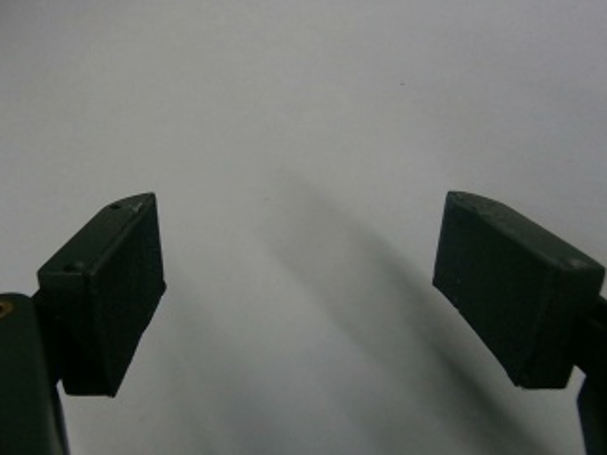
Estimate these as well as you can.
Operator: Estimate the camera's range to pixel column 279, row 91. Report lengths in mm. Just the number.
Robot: 171
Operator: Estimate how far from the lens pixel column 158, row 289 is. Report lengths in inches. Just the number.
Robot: 3.9
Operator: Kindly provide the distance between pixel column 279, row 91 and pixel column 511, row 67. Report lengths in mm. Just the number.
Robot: 86
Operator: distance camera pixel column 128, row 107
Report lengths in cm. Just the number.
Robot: 18.8
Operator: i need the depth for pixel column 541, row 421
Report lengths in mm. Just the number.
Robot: 112
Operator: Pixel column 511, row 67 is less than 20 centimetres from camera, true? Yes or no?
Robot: yes
